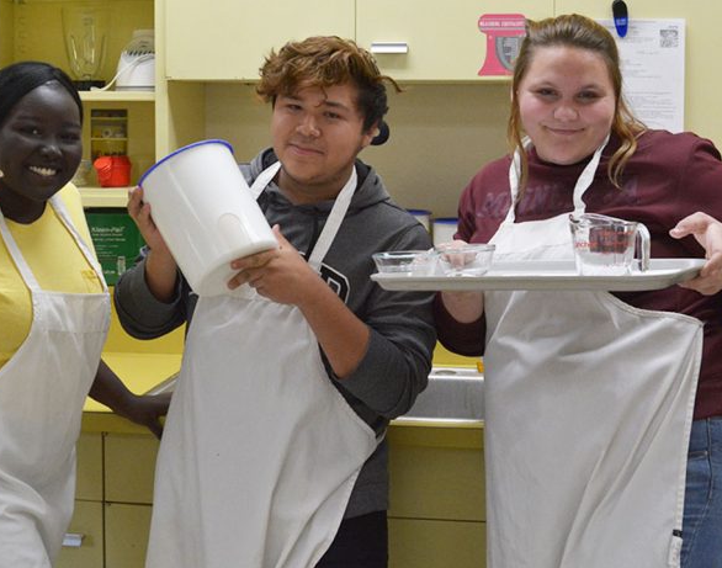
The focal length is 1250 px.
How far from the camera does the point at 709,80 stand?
2.80 m

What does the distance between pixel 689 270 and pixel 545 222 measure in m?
0.28

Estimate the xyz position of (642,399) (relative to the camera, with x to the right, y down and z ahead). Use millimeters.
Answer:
(422, 174, 1882)

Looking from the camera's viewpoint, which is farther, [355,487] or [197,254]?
[355,487]

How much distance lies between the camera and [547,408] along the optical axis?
6.38 ft

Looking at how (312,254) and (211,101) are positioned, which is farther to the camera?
(211,101)

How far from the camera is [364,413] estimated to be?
2.05 metres

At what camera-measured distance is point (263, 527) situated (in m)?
2.00

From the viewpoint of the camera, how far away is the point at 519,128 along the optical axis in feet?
6.54

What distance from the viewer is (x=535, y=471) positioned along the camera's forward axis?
196 cm

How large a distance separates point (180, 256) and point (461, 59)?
4.22 feet

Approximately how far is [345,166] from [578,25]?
0.42m

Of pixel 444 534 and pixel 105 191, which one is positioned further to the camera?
pixel 105 191

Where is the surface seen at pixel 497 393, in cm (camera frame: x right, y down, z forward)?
(22, 18, 201)

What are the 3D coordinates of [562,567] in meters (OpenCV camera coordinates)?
(0.31, 0.44, 1.95)

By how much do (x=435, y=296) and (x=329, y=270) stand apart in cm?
21

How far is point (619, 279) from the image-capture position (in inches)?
68.3

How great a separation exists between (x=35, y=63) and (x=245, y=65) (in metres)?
1.03

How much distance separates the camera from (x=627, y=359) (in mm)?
1897

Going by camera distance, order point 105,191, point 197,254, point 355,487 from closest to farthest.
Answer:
point 197,254 → point 355,487 → point 105,191

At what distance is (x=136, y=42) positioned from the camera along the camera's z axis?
3112 millimetres

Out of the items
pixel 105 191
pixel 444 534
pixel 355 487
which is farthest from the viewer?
pixel 105 191

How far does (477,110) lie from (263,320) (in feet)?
4.71
